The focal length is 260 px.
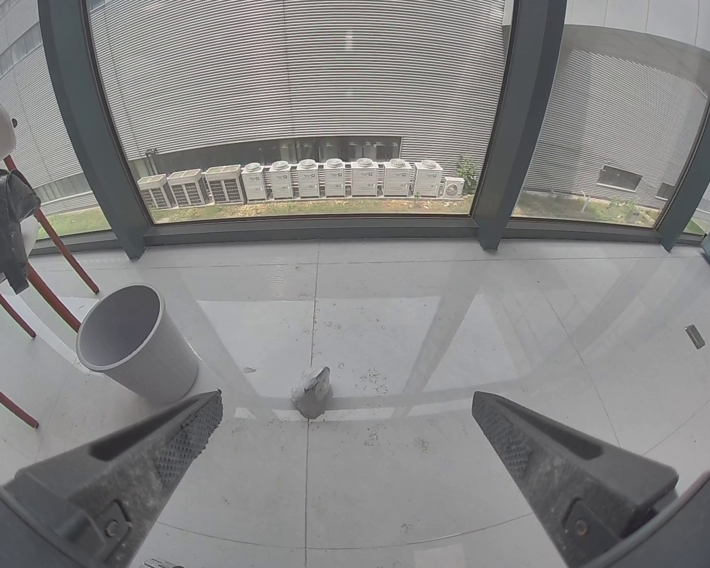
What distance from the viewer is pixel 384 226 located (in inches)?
39.02

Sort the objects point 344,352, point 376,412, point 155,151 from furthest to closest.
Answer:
point 155,151 → point 344,352 → point 376,412

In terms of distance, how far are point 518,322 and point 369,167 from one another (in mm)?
725

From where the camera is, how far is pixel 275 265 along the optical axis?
0.91m

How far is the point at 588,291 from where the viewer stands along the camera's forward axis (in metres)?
0.83

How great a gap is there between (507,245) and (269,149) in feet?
3.30

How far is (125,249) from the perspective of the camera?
88.2 centimetres

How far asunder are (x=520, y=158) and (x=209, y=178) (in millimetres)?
1111

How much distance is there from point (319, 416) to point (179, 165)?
3.251ft

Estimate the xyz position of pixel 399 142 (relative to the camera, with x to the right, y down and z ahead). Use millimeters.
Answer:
(156, -491, 843)

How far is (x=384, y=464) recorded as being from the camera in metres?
0.50

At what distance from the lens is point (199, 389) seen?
593mm

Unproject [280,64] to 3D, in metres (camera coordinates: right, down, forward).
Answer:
(-0.227, -0.670, 0.643)

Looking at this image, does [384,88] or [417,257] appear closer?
[384,88]

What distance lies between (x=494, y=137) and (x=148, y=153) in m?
1.30

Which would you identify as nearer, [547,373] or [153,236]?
[547,373]

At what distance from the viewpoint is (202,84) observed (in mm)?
650

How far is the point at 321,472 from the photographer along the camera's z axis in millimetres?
486

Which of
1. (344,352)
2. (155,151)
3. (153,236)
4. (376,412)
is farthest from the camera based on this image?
(153,236)

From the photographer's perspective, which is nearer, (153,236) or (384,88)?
(384,88)

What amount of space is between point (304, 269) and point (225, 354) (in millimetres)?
379

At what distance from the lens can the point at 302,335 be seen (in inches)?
28.35

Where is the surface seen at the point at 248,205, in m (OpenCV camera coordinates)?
(-0.422, -0.307, 0.981)
